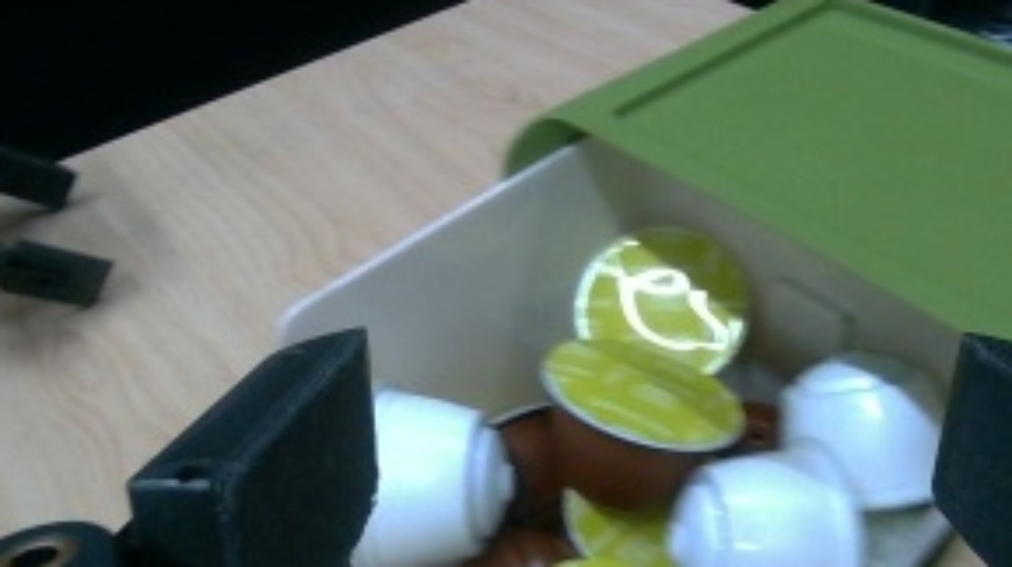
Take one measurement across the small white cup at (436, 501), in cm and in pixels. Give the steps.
Actual size ≈ 4.0 cm
Edge pixels: (428, 565), (449, 405)
Size in the image = √((449 - 428)² + (565 - 405)²) = 161 px
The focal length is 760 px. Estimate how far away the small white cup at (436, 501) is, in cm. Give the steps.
Distance from the camera = focal length × actual size / size in the image = 760 × 4.0 / 161 = 18.9 cm
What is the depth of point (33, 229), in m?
0.400
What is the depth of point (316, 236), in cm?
38.4
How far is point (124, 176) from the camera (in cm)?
43.2
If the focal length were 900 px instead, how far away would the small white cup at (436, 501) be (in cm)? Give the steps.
Distance from the camera = focal length × actual size / size in the image = 900 × 4.0 / 161 = 22.4 cm
